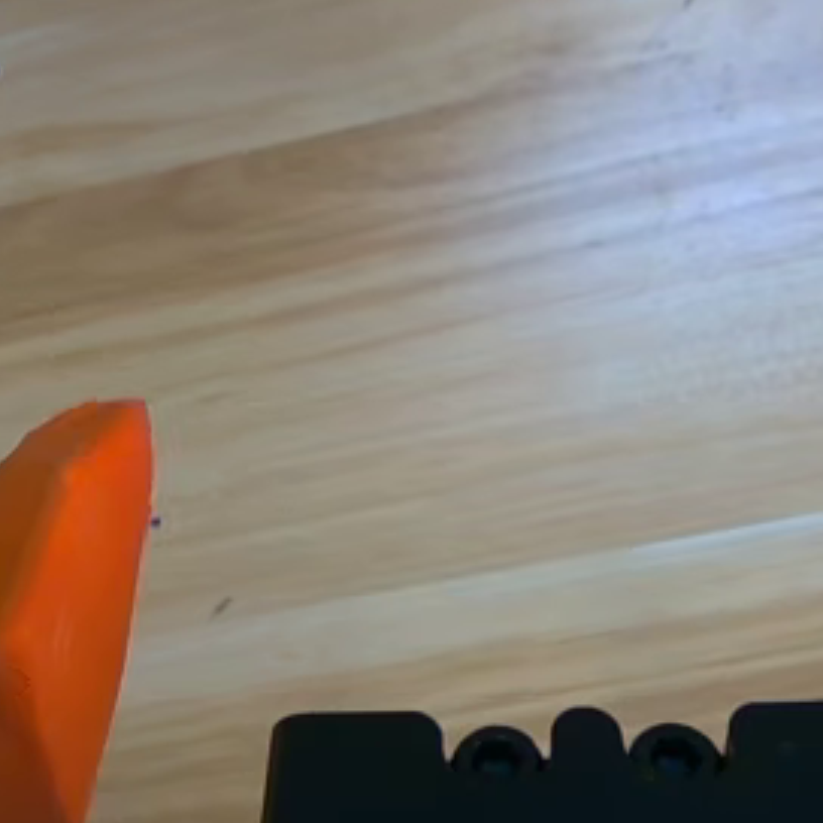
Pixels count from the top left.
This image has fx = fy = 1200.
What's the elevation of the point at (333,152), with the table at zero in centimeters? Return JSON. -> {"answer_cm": 0.0}
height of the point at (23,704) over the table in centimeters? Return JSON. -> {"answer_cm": 23.5}
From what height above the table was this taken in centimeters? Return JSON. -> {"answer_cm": 31.3}
